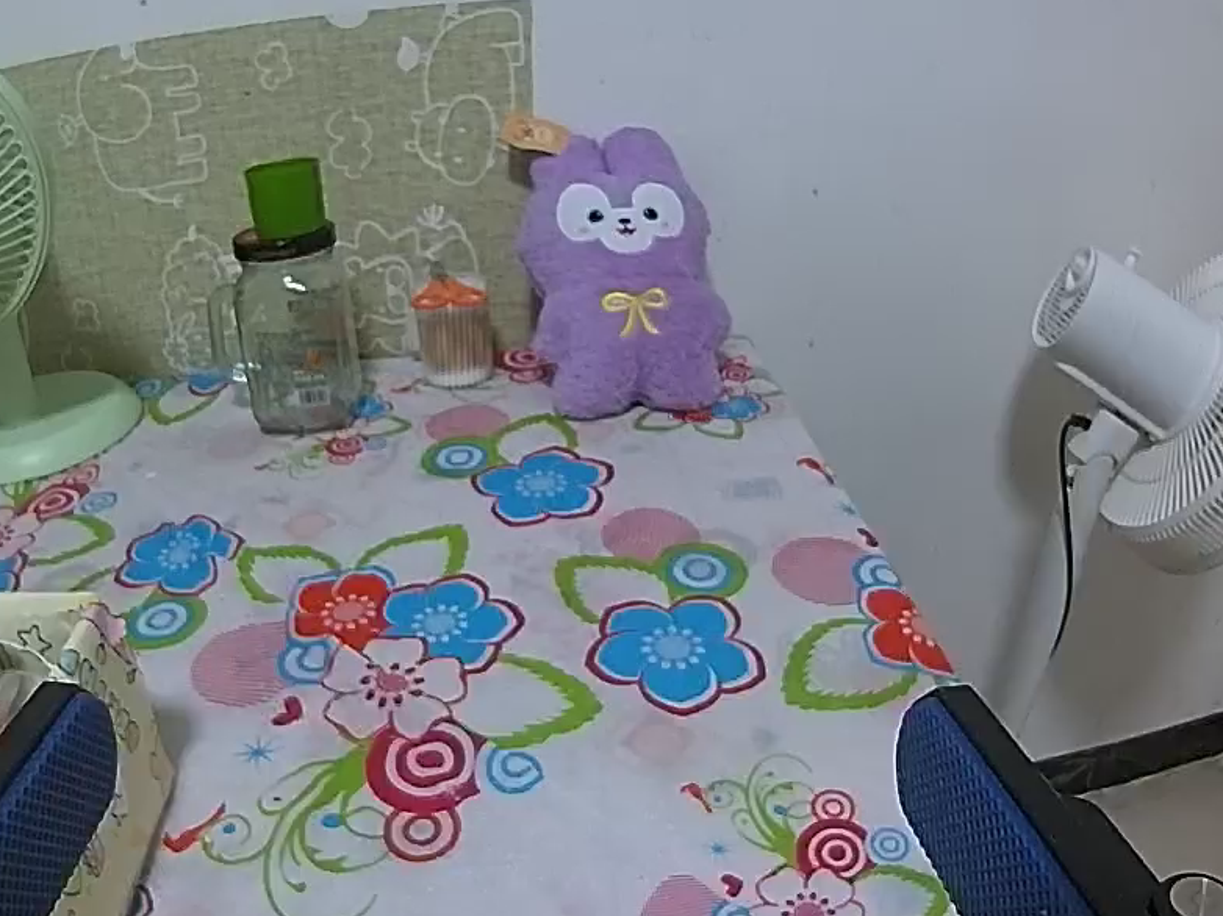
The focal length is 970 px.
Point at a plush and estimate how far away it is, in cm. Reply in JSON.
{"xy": [626, 274], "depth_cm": 65.0}
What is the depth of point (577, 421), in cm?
66.1
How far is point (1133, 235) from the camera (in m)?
0.766
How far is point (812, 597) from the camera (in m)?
0.459
